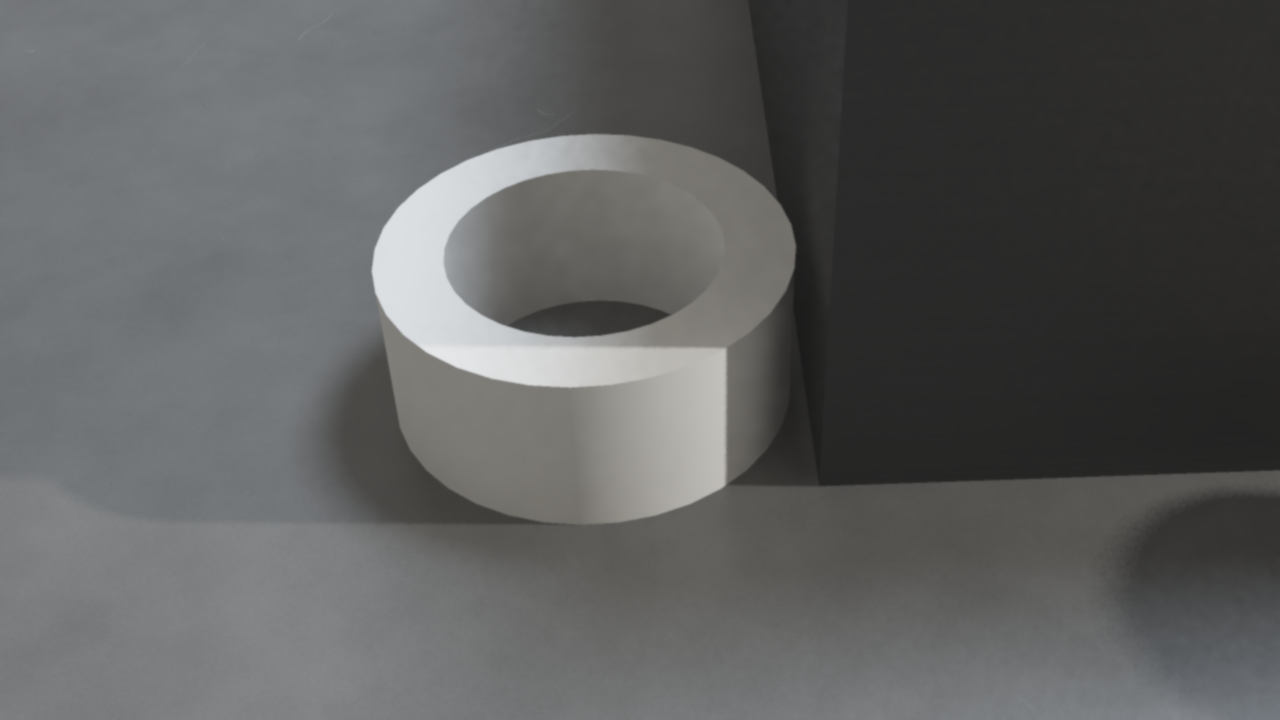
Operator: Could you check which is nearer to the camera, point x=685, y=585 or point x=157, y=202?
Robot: Point x=685, y=585.
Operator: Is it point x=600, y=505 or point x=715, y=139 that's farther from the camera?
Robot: Point x=715, y=139.
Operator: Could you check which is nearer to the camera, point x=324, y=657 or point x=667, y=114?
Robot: Point x=324, y=657.
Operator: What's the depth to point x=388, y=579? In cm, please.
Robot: 39.6 cm.
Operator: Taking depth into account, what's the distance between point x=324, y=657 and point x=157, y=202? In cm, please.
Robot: 21.6 cm.
